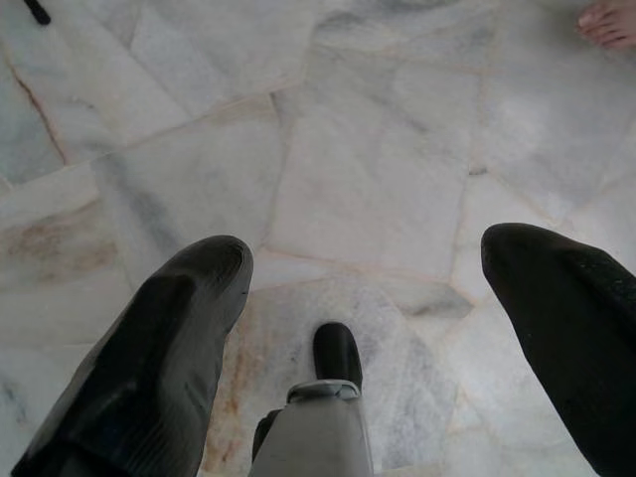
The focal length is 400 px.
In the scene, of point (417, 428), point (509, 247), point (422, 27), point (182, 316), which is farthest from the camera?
point (422, 27)

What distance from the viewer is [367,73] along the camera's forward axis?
0.716 m

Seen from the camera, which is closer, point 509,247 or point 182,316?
point 182,316

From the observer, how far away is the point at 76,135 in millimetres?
716

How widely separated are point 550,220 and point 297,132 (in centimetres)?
45.8

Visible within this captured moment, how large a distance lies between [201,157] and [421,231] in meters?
0.401

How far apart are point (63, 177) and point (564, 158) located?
882mm

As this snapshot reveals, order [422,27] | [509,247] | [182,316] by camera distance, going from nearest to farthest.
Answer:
1. [182,316]
2. [509,247]
3. [422,27]

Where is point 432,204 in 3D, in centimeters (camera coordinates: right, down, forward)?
(19.4, -5.4, 68.1)

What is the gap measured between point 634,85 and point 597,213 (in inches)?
10.06

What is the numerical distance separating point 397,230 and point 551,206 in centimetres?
26.8

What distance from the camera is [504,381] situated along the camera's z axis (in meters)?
0.639

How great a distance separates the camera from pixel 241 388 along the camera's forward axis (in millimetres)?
644

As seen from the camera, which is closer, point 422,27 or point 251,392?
point 251,392

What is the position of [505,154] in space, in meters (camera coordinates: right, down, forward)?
(0.325, -0.142, 0.695)

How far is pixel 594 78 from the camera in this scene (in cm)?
72.8

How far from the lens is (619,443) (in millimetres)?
63

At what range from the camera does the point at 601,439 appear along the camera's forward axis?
64 mm

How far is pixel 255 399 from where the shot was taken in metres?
0.641

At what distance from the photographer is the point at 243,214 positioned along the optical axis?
26.96 inches

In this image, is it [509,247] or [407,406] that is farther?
[407,406]

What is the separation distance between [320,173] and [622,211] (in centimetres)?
52.2

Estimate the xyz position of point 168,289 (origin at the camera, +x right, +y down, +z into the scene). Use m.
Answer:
(-0.026, 0.009, 0.068)
